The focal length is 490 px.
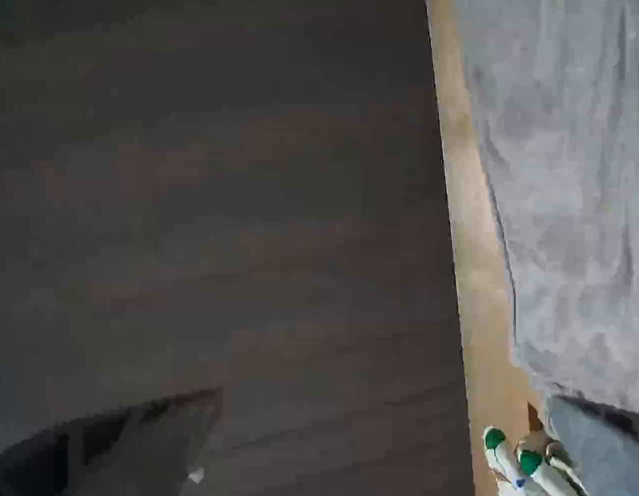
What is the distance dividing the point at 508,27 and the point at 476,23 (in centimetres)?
4.9

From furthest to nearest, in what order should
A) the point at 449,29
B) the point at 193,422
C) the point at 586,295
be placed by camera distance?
1. the point at 449,29
2. the point at 586,295
3. the point at 193,422

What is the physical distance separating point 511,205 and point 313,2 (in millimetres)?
721

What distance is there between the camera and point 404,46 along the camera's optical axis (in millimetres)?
1002

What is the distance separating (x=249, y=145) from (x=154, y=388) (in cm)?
60.7

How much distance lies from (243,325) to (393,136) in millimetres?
546

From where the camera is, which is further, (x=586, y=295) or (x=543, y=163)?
(x=543, y=163)

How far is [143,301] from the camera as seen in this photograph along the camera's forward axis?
108.9cm

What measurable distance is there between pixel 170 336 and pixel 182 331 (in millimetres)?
29

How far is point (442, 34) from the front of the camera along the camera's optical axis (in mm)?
501

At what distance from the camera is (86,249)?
3.400 ft

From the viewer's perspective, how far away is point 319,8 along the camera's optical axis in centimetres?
95.8

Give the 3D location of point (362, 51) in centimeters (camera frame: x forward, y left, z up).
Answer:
(99.3, -8.3, 40.4)

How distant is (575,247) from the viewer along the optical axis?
1.066 ft

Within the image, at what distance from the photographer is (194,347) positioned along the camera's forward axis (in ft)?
3.745

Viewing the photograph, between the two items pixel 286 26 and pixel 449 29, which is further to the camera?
pixel 286 26

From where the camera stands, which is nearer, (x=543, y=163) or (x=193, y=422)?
(x=193, y=422)

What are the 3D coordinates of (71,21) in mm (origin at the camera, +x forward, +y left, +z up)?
(903, 469, 422)

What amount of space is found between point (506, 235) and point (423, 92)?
68.8cm

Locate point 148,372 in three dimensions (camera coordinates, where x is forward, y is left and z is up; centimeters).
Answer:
(114.4, 39.8, -28.5)

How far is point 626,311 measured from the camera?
0.284m

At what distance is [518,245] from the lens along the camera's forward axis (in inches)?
16.60

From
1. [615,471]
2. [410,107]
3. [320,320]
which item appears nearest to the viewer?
[615,471]
